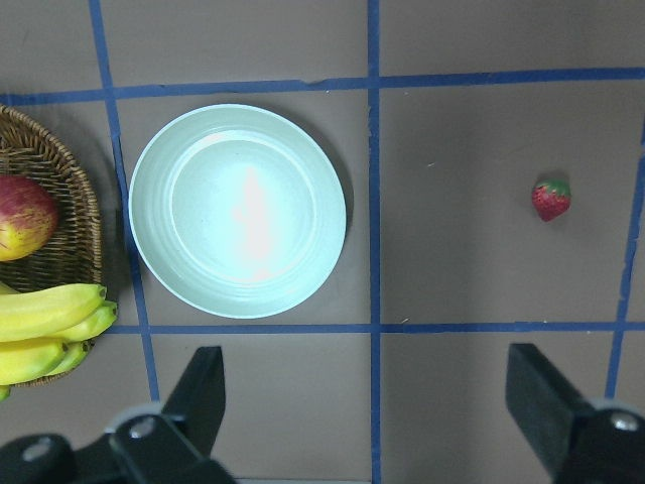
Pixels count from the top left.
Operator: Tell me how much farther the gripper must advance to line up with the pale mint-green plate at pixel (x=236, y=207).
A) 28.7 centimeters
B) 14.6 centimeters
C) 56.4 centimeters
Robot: A
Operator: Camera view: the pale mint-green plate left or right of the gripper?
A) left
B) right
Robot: A
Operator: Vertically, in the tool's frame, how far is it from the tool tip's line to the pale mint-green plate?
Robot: Up: 1.1 centimeters.
